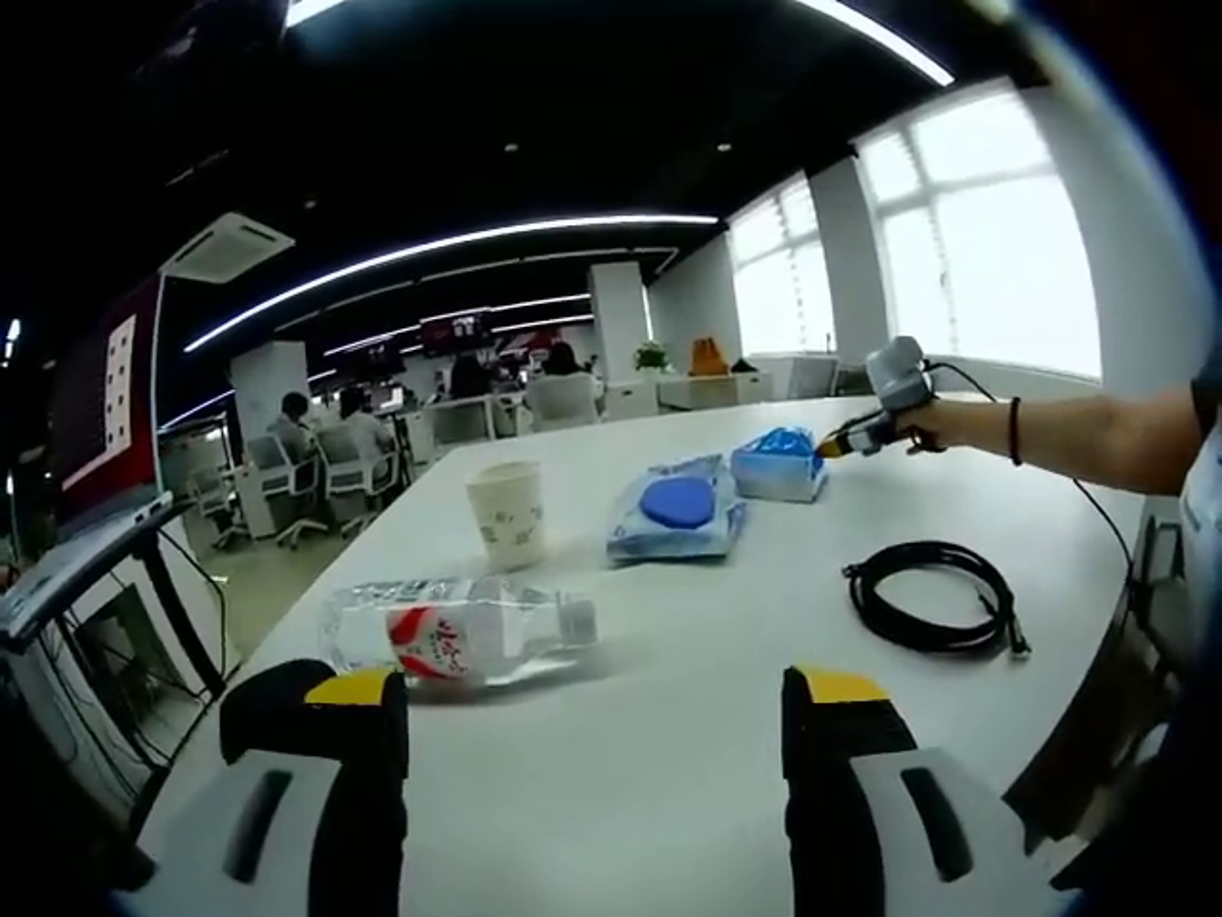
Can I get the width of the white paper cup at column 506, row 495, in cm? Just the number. 5.9
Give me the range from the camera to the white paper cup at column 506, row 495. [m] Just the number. 0.329
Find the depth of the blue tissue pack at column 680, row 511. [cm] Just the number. 39.0
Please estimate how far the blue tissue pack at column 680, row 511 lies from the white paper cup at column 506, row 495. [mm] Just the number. 167
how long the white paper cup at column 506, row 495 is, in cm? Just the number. 9.8
